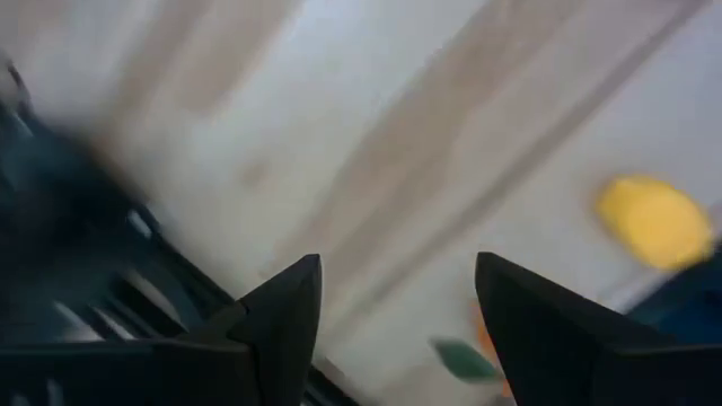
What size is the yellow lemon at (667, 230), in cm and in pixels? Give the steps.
Physical size ≈ 7.0 cm
Endpoints: (616, 179), (697, 260)
Size in pixels = √((697 − 616)² + (260 − 179)²) = 115 px
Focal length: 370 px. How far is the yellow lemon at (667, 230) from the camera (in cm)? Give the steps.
Distance = focal length × physical size ÷ size in pixels = 370 × 7.0 ÷ 115 = 22.5 cm
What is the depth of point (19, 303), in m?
0.225
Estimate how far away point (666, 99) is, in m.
0.236
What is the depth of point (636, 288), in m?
0.269
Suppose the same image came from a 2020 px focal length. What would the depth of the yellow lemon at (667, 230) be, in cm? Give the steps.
Distance = focal length × physical size ÷ size in pixels = 2020 × 7.0 ÷ 115 = 123.0 cm
